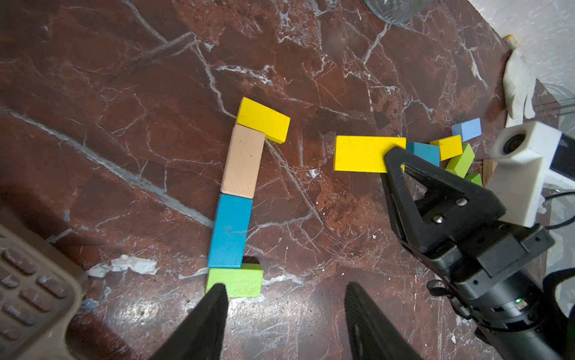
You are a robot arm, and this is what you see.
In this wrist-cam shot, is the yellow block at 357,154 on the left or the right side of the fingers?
Right.
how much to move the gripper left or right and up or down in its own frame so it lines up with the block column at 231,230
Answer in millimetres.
49 millimetres left, then 32 millimetres down.
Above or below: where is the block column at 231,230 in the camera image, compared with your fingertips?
Above.
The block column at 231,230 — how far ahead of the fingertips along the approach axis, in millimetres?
79 millimetres.
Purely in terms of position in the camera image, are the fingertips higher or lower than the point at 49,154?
Lower.
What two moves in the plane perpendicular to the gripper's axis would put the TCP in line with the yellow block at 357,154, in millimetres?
64 millimetres right, then 24 millimetres up.
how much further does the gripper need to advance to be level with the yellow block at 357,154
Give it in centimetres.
10.8 centimetres.
